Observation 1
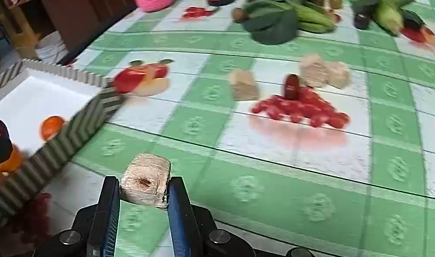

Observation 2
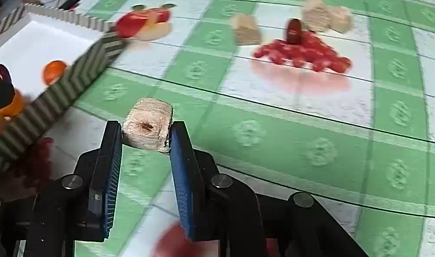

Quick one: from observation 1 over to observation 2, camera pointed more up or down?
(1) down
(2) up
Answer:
(1) down
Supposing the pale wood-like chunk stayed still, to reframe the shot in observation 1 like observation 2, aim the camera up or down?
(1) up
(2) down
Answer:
(2) down
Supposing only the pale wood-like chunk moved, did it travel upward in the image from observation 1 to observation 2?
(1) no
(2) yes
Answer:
(2) yes
